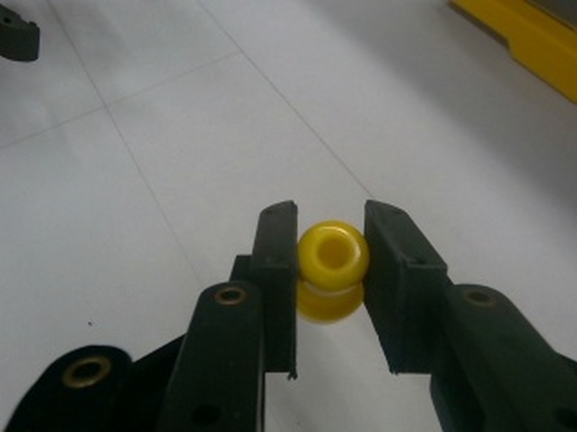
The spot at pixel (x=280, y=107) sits 9.0 inches from the camera.
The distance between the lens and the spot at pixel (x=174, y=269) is 7.1 inches.
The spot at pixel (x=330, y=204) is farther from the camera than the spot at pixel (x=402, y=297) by 4.7 inches.
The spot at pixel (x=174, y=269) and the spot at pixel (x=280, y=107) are 4.4 inches apart.
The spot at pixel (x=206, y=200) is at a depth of 7.8 inches.
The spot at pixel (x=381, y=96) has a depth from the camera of 9.1 inches.
